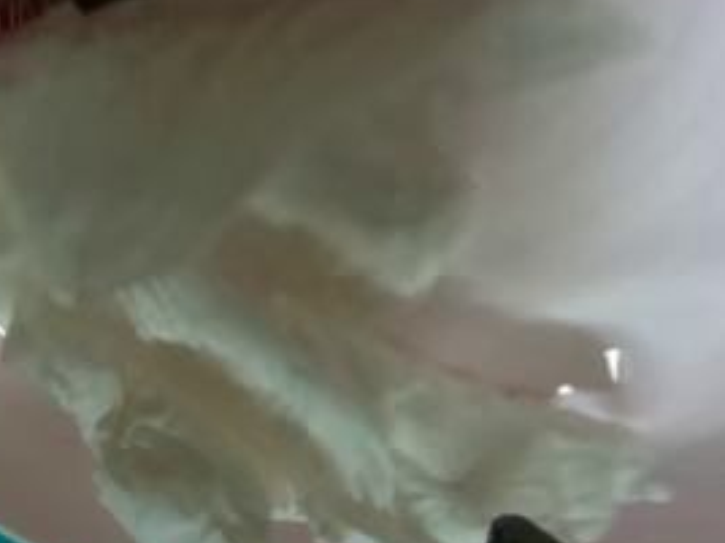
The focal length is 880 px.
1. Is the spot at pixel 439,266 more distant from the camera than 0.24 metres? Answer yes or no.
no
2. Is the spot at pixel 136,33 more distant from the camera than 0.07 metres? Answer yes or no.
yes
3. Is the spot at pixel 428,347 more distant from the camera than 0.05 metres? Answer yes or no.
yes
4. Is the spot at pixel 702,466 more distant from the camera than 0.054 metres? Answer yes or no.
yes
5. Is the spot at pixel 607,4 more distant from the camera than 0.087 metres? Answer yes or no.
yes
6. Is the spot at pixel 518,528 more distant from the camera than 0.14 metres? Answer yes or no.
no
